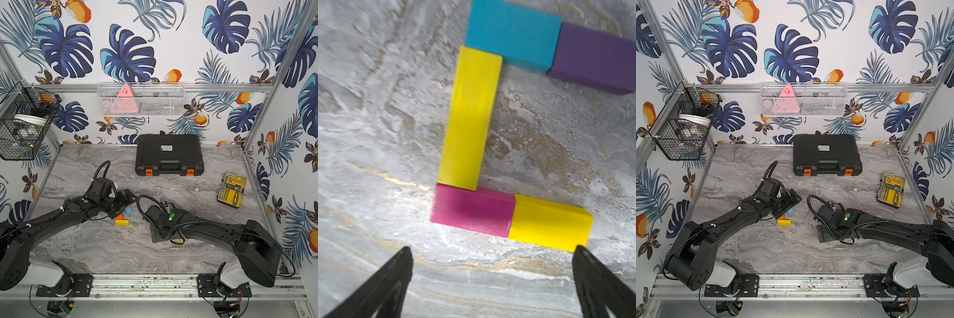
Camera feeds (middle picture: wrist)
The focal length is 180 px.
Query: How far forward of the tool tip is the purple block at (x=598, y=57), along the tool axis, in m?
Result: Moving straight along its axis, the tool tip reaches the level of the purple block at (x=598, y=57) after 0.075 m.
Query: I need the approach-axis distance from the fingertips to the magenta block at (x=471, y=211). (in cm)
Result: Projected onto the approach axis, the distance from the fingertips to the magenta block at (x=471, y=211) comes to 3.9 cm.
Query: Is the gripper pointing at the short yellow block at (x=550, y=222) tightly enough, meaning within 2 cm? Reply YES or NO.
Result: NO
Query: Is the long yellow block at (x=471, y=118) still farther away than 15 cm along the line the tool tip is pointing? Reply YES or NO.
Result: NO
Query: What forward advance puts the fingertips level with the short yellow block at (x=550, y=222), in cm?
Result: The short yellow block at (x=550, y=222) lies ahead of the gripper tips, along the gripper axis, by 3.8 cm.
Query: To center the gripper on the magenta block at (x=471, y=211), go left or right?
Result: The lateral correction needed for the magenta block at (x=471, y=211) is to the left.
